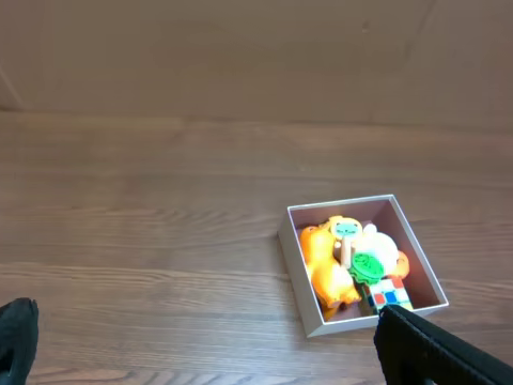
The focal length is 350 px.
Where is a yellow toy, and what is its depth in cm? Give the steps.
Pixel: (328, 274)
Edge pixels: (313, 227), (340, 302)
Size in pixels = sqrt((340 - 313)^2 + (302 - 227)^2) = 80 px
True size: about 12.8 cm
Depth = focal length * true size / size in pixels = 350 * 12.8 / 80 = 56.0 cm
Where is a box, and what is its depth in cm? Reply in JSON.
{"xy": [375, 209], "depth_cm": 61.8}
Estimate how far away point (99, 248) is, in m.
0.628
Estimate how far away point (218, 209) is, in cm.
68.0
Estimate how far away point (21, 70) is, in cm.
71.9
